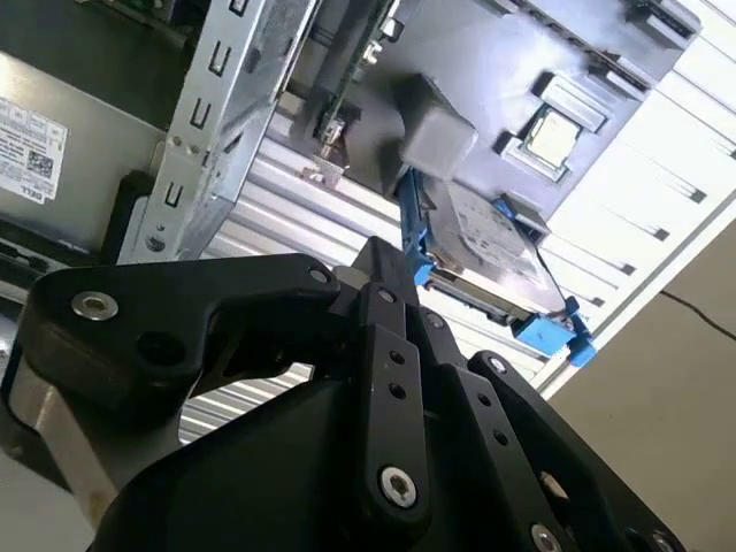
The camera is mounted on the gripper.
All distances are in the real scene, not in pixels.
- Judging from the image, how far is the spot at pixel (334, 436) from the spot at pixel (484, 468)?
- About 2.5 cm apart.
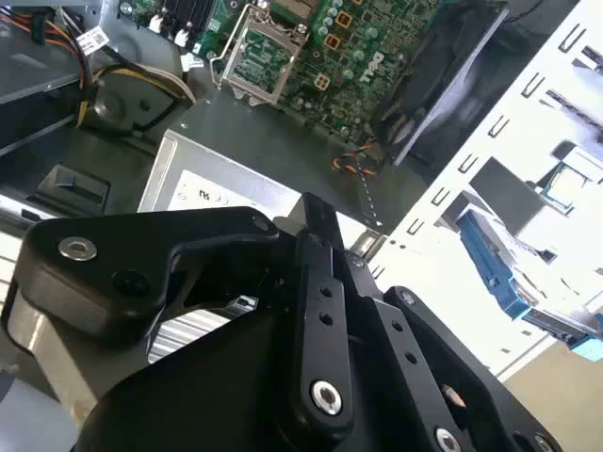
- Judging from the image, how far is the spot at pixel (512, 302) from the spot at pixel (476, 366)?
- About 20.5 cm apart.
